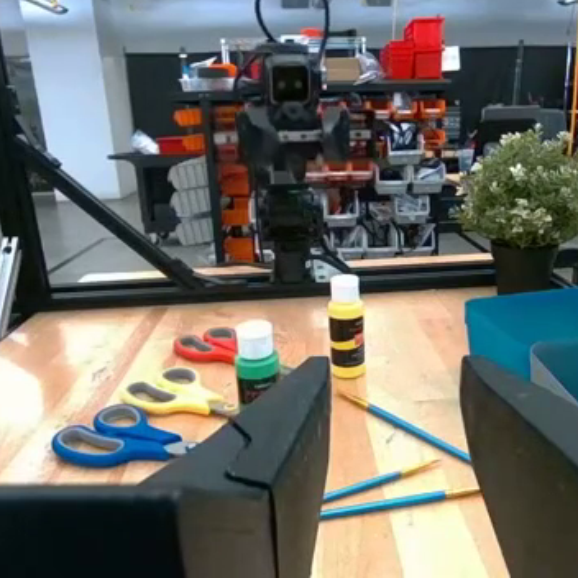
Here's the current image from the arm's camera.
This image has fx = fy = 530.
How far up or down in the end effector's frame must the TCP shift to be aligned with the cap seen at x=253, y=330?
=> Down: 11.3 cm
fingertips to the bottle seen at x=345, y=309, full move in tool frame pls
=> Left: 0.9 cm / down: 14.2 cm / forward: 37.0 cm
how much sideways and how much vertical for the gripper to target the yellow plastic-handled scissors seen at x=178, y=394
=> Left: 16.3 cm / down: 20.8 cm
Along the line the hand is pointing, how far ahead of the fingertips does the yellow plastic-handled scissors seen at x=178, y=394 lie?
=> 32.6 cm
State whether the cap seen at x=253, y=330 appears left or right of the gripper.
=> Left
